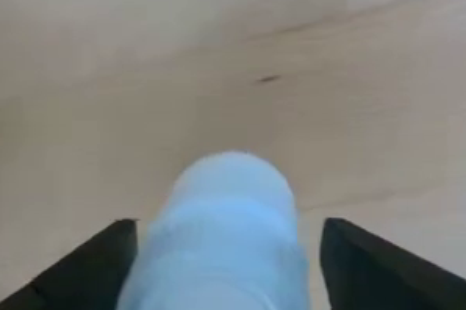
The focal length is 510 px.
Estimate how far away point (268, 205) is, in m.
0.10
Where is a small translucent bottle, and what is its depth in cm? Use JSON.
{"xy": [218, 279], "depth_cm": 7.6}
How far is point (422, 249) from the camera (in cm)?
13.4
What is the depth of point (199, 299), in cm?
7.7
